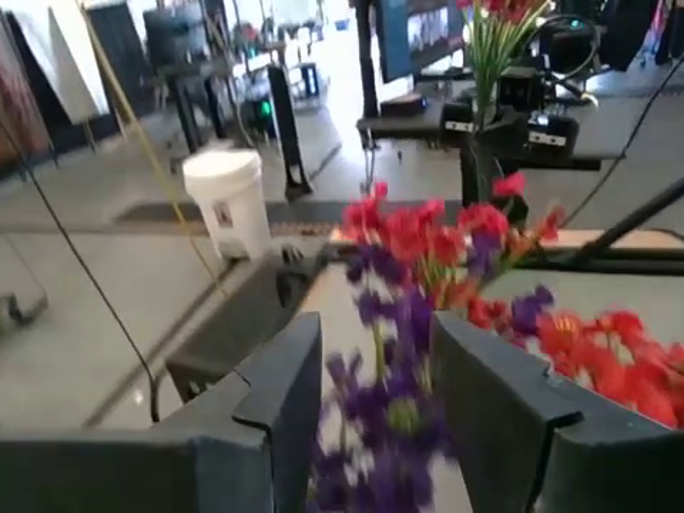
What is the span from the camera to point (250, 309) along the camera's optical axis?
1.416 m

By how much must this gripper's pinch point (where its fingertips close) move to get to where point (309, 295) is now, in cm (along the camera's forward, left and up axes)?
(82.2, 7.4, -5.9)

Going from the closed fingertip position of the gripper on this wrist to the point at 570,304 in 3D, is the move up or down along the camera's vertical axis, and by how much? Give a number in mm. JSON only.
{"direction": "down", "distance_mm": 62}

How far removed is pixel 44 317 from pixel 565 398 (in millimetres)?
3278

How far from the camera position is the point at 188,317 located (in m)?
2.538

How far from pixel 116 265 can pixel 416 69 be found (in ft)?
8.494

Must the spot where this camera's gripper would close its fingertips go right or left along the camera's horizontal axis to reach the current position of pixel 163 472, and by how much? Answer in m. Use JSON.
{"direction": "left", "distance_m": 0.022}

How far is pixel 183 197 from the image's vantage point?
4.065 metres

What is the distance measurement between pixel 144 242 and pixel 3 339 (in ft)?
3.675

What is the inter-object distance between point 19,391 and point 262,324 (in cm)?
167.8

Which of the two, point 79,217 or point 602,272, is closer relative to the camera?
point 602,272

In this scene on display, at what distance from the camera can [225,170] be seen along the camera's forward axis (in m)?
2.680

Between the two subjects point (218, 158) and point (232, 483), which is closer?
point (232, 483)

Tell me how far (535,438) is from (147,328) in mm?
2699

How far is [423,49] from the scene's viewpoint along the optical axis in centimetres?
144.3

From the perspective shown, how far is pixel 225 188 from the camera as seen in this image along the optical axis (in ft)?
8.840

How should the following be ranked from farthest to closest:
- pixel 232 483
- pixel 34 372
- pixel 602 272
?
pixel 34 372, pixel 602 272, pixel 232 483

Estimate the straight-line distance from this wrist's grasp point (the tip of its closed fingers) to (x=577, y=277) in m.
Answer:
0.855

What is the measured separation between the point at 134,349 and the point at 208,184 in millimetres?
1010

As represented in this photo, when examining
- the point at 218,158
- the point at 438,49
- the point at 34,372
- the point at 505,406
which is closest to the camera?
the point at 505,406

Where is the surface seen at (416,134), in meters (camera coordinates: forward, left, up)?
(1.446, -0.232, 0.379)

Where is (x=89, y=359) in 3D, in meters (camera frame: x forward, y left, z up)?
(2.343, 1.310, -0.535)

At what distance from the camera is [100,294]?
2.881 metres

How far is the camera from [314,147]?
4.530 meters

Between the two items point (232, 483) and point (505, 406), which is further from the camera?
point (505, 406)

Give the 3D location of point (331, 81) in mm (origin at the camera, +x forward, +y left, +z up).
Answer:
(4860, 117, 1832)

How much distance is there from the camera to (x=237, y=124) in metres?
4.750
